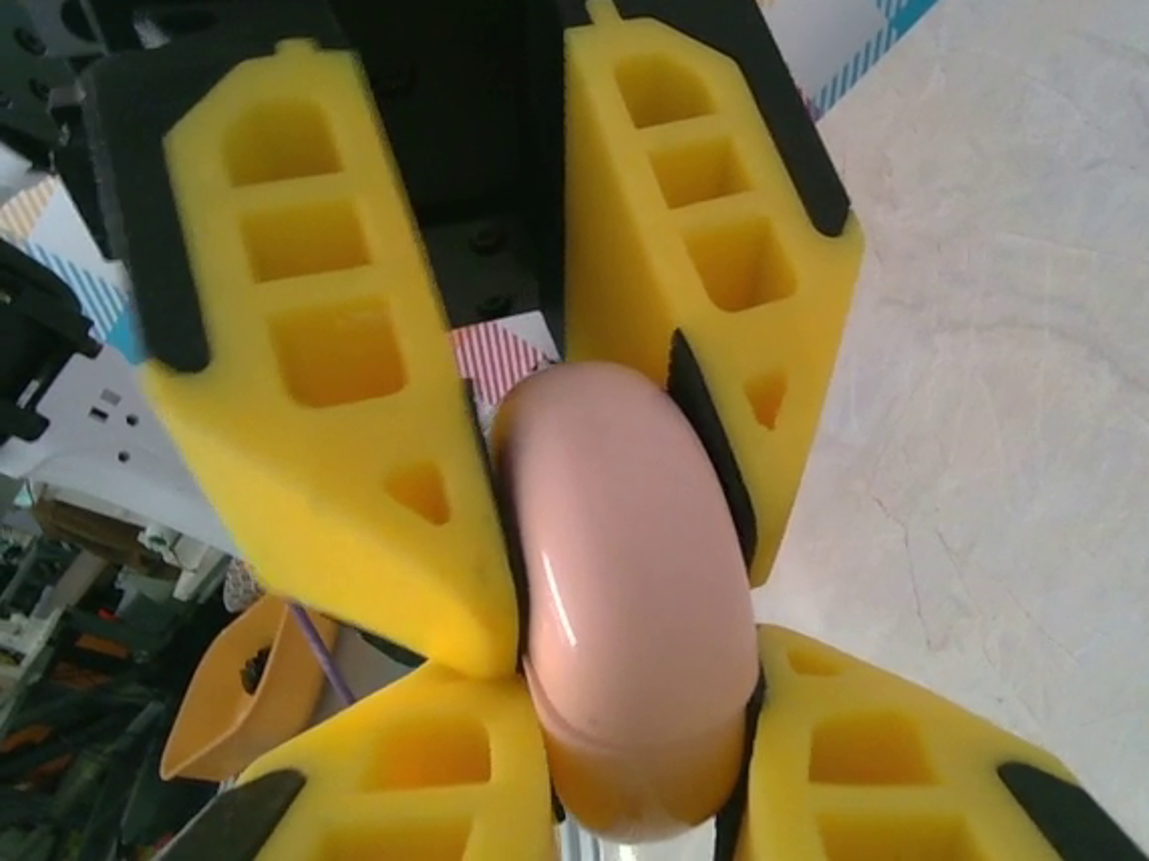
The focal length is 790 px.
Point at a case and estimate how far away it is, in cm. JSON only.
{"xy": [624, 580], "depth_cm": 6.4}
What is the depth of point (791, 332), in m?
0.08
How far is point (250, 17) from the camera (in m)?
0.09
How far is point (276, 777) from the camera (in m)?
0.06
